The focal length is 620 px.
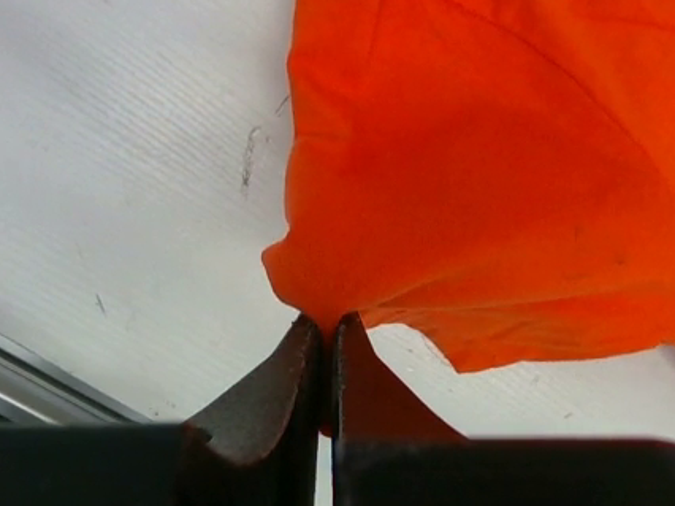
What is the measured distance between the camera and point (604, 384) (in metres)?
0.265

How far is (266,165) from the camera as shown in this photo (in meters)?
0.238

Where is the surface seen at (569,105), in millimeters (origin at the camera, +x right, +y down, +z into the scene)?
(86, -54, 224)

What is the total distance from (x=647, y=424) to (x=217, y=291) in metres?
0.198

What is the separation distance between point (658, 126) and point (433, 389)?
13.8 centimetres

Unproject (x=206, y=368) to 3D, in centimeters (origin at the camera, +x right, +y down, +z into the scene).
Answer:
(-5.5, 4.9, 26.3)

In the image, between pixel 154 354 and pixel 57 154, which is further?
pixel 154 354

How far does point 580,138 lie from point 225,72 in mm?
133

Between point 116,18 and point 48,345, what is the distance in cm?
13.5

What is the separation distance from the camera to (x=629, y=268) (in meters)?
0.228

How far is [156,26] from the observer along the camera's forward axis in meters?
0.223

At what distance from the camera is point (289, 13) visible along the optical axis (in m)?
0.221

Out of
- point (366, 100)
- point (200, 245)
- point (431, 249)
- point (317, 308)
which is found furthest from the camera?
point (200, 245)

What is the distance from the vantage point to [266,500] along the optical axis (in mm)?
53

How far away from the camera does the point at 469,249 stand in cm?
20.5

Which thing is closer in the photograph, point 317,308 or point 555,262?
point 317,308

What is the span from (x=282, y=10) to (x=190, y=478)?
0.208m

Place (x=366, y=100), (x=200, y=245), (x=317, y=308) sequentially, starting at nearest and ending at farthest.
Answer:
(x=317, y=308) → (x=366, y=100) → (x=200, y=245)

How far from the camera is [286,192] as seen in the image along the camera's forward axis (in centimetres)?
21.3

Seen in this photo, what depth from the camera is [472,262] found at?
0.206 metres

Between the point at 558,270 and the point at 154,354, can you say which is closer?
the point at 558,270

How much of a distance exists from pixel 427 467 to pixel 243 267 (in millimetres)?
221

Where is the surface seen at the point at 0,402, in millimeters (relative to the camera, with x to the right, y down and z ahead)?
(-140, 62, 260)
